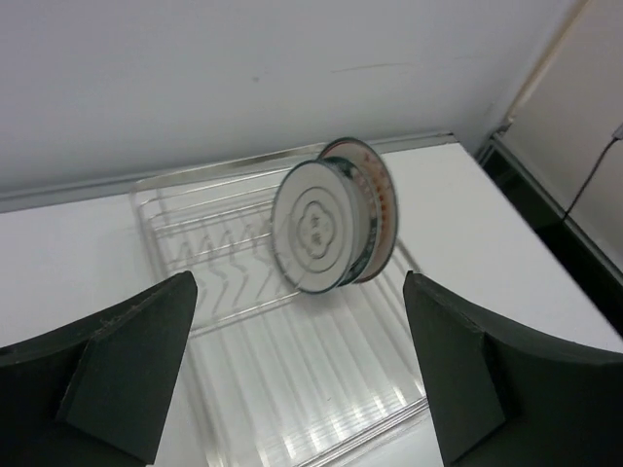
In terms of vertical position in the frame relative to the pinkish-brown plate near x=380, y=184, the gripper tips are further down.
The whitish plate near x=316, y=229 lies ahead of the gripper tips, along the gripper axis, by 0.271 meters.
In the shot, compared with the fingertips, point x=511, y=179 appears higher.
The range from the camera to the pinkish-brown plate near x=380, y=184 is 0.457 meters.
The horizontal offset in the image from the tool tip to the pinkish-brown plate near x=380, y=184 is 0.087 meters to the right.
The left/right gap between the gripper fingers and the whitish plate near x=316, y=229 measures 0.011 meters to the right.
